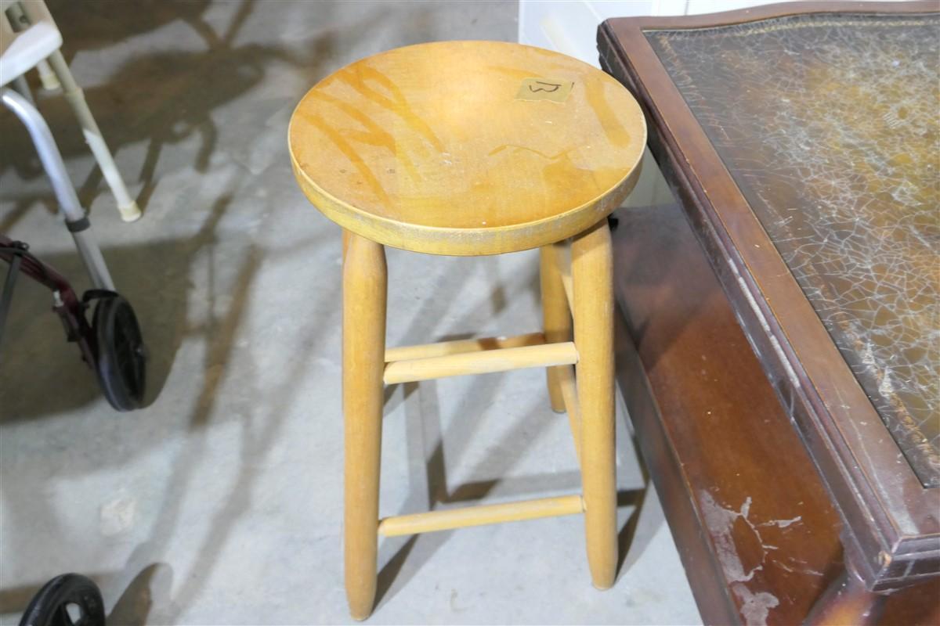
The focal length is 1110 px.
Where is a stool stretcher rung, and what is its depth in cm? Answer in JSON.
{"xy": [480, 514], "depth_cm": 130.6}
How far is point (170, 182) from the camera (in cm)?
213.9
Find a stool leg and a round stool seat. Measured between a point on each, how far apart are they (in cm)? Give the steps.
Stool leg: at (597, 394), depth ≈ 115.6 cm
Round stool seat: at (466, 145), depth ≈ 105.1 cm
Offset in the image plane ≈ 27.8 cm
Depth offset = 115.6 − 105.1 = 10.5 cm
Distance = √(offset in the image plane² + depth offset²) = √(27.8² + 10.5²) = 29.7 cm
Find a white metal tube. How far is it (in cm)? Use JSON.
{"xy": [94, 138], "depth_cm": 185.5}
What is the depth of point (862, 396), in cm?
86.6
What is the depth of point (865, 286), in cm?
94.6
